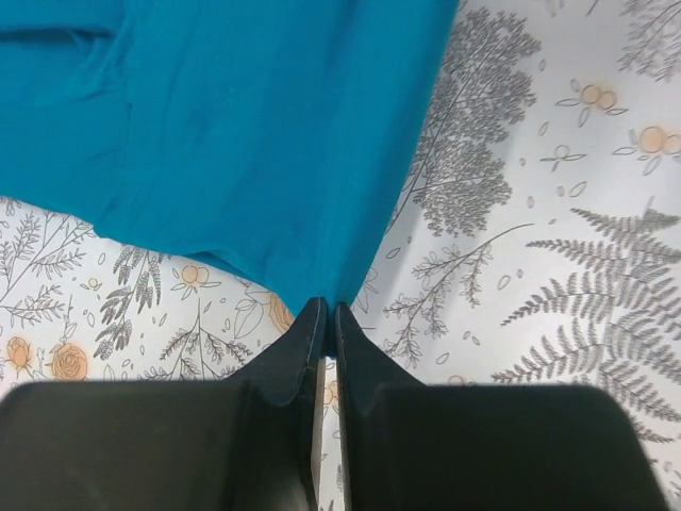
How far is the spot at pixel (84, 128) from me, looking through this camera? Answer: around 0.250 m
What's the distance from my viewpoint to the spot at pixel (319, 115)? Answer: around 0.227 m
Which is farther away in this picture, the spot at pixel (222, 27) or the spot at pixel (109, 492)? Answer: the spot at pixel (222, 27)
Can you estimate how far the spot at pixel (42, 61) is from the spot at pixel (109, 492)? Answer: around 0.314 m
How far from the camera would you say the spot at pixel (518, 192) is? Answer: around 0.216 m
